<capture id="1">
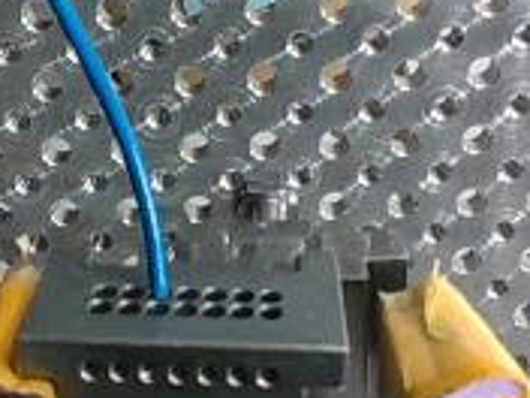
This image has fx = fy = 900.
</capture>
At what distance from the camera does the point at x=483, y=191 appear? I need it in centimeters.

26.8

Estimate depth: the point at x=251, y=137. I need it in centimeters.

25.8

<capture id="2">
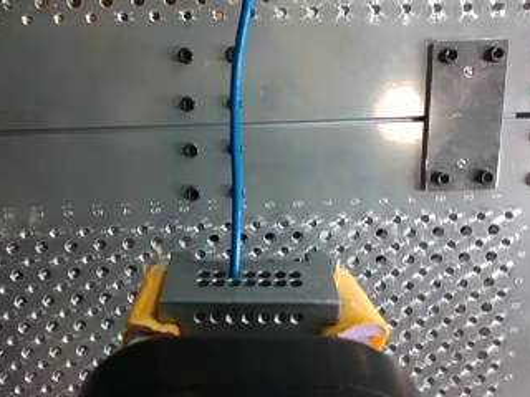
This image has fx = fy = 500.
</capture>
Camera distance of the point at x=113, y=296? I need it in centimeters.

35.4

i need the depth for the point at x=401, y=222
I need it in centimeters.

36.0

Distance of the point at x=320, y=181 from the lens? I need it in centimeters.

34.9

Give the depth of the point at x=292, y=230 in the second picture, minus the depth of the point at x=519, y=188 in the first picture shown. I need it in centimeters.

8.6

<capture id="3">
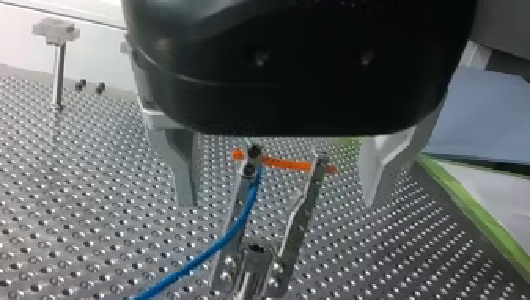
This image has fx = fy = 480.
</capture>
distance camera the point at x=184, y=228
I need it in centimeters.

42.4

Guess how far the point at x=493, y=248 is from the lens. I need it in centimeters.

54.8

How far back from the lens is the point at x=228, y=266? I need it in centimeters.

18.3

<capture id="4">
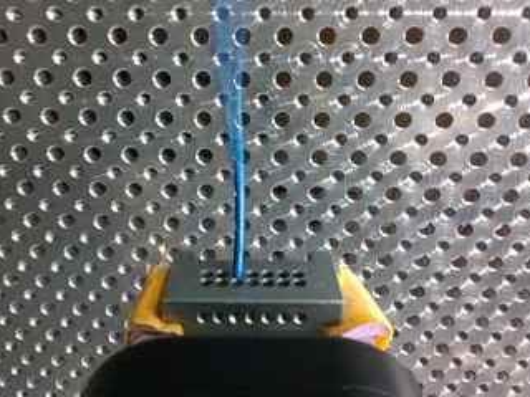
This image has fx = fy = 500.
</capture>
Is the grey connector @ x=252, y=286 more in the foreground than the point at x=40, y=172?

Yes

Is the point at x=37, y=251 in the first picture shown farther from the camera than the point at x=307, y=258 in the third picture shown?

No

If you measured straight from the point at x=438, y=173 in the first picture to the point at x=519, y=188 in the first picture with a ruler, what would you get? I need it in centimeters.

2.4

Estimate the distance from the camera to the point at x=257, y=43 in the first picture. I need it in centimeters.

24.6

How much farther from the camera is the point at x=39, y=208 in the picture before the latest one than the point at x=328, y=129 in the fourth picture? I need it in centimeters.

14.0

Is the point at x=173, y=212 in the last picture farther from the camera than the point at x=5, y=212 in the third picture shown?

No

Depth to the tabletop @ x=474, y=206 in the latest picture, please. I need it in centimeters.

27.0

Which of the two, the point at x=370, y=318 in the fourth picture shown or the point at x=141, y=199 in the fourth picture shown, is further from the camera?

point at x=141, y=199 in the fourth picture shown

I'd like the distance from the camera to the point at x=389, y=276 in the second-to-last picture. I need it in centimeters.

43.6

